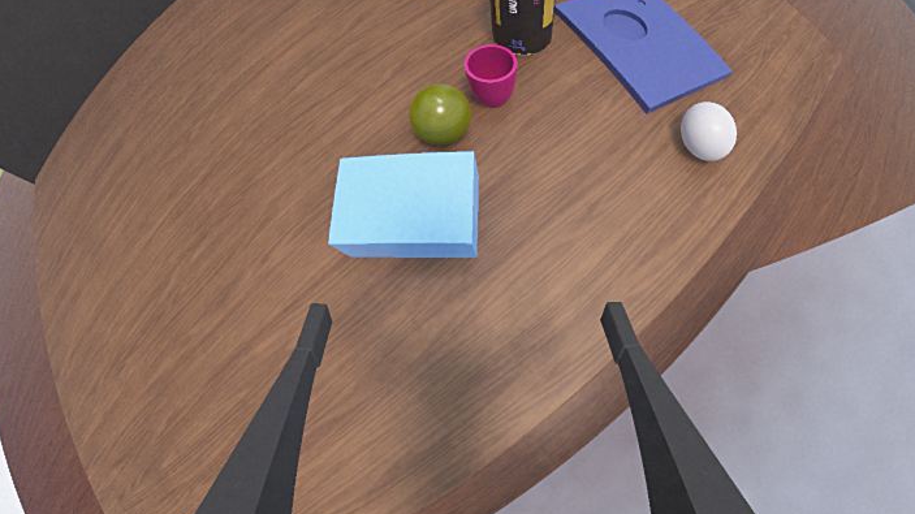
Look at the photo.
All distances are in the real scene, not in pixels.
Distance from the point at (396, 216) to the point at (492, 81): 0.144 m
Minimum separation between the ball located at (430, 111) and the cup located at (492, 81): 0.011 m
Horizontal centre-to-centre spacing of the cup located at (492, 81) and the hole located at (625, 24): 0.188 m
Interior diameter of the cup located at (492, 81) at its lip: 0.042 m
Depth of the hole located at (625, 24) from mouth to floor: 0.009 m
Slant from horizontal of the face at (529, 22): 90°
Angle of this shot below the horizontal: 75°
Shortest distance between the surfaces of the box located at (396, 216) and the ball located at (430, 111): 0.023 m
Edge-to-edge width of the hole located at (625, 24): 0.054 m
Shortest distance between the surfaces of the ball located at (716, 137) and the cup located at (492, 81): 0.164 m
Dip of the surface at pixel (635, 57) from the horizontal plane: 0°
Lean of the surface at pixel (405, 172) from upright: 90°
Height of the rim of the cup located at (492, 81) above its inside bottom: 0.048 m
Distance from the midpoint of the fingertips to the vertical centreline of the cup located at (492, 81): 0.227 m
